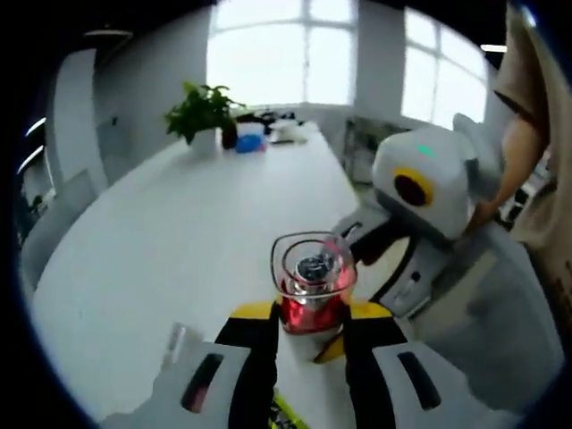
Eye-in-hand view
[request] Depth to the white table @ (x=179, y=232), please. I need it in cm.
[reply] roughly 33.9 centimeters
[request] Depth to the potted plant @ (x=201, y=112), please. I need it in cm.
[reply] roughly 62.9 centimeters
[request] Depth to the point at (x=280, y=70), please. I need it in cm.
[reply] roughly 157.9 centimeters
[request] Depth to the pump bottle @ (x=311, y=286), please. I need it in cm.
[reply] roughly 8.8 centimeters
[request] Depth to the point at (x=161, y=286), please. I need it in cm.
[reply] roughly 23.2 centimeters
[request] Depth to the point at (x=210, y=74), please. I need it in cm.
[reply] roughly 146.7 centimeters
